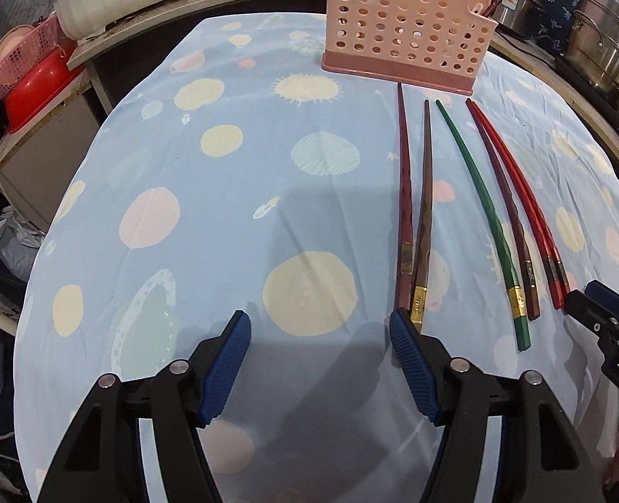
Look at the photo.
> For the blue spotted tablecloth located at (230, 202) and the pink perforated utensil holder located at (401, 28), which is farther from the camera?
The pink perforated utensil holder, it's more distant.
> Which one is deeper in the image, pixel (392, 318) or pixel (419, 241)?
Pixel (419, 241), I'd say.
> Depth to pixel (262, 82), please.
Pixel (262, 82) sits about 23.1 cm away.
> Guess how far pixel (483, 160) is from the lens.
The camera is 18.9 cm from pixel (483, 160).
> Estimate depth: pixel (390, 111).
I'd estimate 21.2 cm.
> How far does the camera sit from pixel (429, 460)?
That's 9.3 cm.
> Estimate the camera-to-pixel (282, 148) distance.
18.6 cm.
